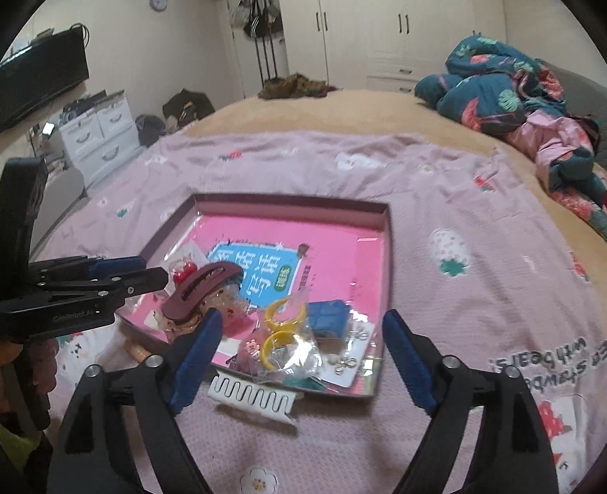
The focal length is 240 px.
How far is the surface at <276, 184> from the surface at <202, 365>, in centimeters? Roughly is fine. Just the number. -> 35
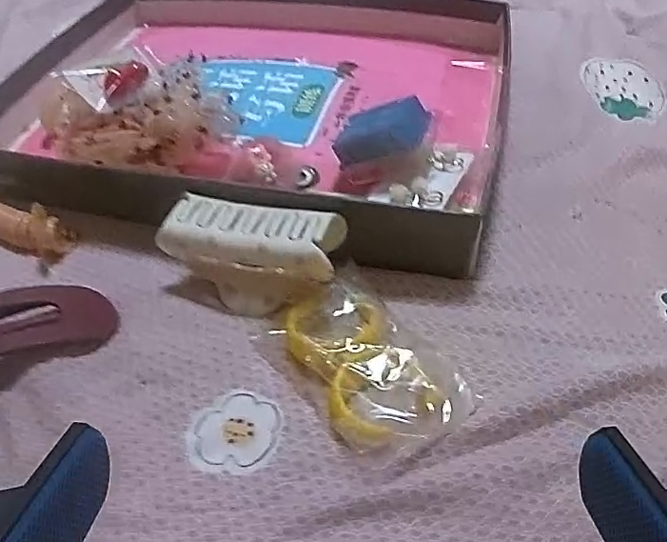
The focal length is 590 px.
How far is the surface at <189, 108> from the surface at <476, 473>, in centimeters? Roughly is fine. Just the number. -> 22
